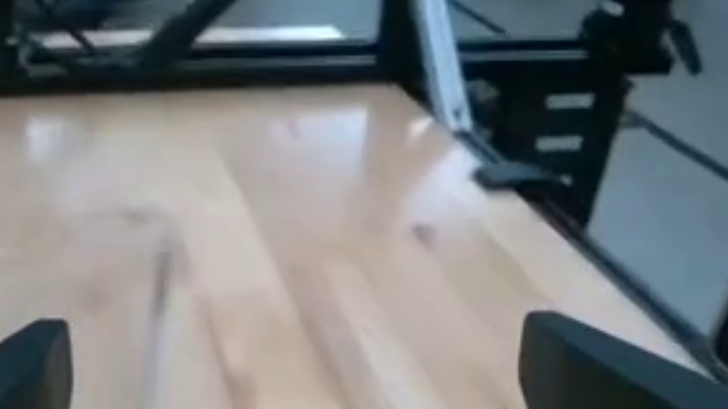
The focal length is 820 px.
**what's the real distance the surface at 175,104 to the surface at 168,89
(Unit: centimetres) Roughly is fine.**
3 centimetres

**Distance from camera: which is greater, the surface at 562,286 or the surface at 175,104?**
The surface at 175,104

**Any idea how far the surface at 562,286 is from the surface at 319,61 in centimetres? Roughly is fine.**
33 centimetres

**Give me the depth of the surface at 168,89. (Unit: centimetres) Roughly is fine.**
67 centimetres

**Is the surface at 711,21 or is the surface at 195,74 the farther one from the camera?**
The surface at 711,21

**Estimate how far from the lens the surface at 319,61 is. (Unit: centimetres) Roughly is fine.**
72 centimetres

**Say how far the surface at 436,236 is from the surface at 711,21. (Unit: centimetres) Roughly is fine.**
415 centimetres

